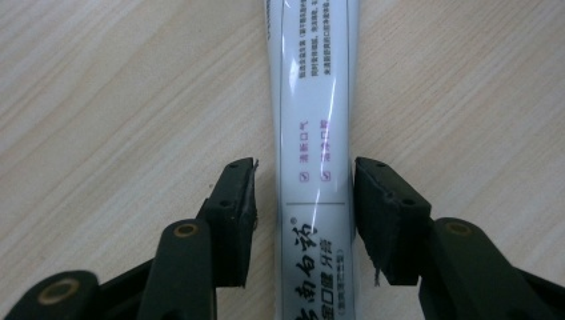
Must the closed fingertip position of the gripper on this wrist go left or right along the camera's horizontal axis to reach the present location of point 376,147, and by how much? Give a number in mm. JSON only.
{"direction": "right", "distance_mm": 30}

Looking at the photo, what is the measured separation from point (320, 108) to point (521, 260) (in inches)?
3.99

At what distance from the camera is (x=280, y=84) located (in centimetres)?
10.9

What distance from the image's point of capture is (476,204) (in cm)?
11.8

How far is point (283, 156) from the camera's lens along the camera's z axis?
9.1 cm

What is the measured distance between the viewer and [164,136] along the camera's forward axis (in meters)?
0.13

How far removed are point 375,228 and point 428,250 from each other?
1.6 centimetres

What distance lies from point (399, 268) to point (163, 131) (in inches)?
4.18

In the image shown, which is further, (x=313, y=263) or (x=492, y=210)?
(x=492, y=210)

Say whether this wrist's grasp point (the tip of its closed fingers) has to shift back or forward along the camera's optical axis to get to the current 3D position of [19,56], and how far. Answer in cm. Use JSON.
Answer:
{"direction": "forward", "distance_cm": 2.1}

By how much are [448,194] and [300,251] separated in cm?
6.8

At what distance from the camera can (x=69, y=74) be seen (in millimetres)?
132

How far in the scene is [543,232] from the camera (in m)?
0.12

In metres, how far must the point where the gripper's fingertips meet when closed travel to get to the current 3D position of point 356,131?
0.03

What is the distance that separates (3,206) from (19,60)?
6.7 cm

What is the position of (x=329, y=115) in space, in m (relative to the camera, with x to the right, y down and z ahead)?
(0.017, -0.016, 0.102)

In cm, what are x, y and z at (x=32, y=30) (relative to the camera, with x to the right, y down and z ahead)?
(-11.8, -6.2, 13.6)

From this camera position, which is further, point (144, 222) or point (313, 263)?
point (144, 222)

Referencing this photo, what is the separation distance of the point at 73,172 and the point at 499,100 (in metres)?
0.19

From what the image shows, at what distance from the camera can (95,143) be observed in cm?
12.8

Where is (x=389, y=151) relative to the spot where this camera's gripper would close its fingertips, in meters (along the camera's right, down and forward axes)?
(0.035, -0.011, 0.008)

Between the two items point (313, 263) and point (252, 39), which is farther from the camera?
point (252, 39)

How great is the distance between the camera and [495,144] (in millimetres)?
120

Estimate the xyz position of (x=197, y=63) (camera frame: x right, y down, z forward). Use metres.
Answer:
(-0.038, -0.044, 0.130)

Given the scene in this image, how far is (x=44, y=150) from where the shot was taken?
5.06 inches
